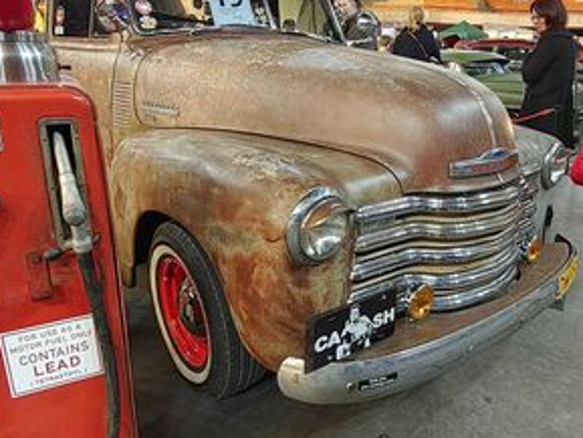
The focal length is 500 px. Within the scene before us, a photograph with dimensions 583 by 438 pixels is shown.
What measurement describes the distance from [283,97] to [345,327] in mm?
952

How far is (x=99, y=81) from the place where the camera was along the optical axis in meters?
2.79

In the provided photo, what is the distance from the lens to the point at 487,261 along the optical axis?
1.87 metres

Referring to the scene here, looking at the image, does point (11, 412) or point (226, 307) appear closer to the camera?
point (11, 412)

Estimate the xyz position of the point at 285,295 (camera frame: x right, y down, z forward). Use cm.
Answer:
(-1, 23, 155)

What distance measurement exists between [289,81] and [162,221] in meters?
0.78

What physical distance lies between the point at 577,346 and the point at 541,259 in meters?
0.66

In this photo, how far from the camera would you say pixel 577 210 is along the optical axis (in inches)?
183

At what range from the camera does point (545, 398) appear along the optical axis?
2152mm

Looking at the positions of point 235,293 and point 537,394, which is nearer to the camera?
point 235,293

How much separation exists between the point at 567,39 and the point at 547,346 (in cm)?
237

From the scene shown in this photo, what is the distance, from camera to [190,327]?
2.24m

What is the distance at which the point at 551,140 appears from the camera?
8.07 feet

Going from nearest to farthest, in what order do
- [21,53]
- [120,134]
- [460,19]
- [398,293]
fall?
[21,53] → [398,293] → [120,134] → [460,19]

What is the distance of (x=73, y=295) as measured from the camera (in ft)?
4.90

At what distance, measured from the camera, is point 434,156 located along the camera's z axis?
1756mm

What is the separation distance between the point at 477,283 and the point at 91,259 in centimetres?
130

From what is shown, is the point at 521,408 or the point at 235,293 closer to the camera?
the point at 235,293

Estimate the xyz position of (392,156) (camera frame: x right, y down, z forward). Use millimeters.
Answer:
(368, -224, 1746)

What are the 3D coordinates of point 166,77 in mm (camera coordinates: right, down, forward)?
(-550, -651, 2361)

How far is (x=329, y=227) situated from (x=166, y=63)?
52.6 inches

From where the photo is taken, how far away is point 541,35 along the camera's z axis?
11.9ft

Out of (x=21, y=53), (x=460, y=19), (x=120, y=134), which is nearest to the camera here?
(x=21, y=53)
